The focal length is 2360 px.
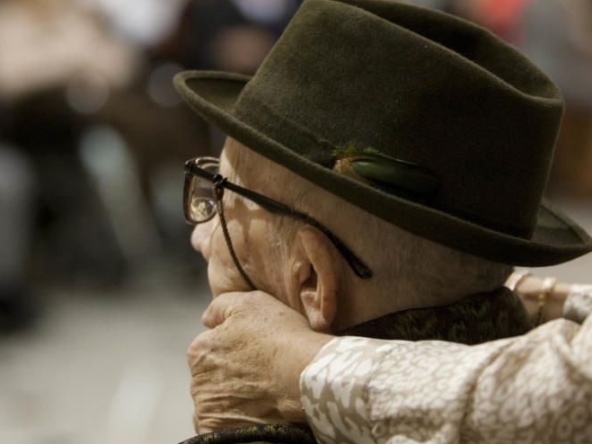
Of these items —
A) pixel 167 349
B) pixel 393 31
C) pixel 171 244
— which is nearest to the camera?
pixel 393 31

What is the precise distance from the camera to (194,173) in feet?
8.13

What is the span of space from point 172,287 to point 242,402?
893 centimetres

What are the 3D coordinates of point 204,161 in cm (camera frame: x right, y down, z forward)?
(-10, -7, 258)

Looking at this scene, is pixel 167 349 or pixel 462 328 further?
pixel 167 349

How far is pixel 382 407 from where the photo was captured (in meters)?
1.82

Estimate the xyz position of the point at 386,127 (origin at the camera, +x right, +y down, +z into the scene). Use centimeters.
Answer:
(8, -9, 215)

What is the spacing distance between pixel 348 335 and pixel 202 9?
372 inches

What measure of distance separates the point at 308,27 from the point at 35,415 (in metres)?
5.71

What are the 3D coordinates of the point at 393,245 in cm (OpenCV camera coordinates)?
(9, 2, 220)

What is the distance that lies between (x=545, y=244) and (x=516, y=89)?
163 millimetres

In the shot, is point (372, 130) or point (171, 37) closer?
point (372, 130)

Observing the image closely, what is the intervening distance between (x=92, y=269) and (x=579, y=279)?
7.62 ft

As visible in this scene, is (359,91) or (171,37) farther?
(171,37)

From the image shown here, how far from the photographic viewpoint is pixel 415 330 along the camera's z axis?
222 cm

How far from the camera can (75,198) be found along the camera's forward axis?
35.7 ft

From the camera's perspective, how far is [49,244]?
11365mm

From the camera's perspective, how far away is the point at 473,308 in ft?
7.40

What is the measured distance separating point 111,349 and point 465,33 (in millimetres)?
7082

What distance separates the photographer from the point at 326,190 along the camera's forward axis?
2.14 meters

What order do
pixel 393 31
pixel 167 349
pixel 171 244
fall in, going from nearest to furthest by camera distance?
pixel 393 31 → pixel 167 349 → pixel 171 244

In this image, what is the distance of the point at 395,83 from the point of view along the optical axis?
2.13 meters

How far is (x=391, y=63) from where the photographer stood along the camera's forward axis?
2.13m
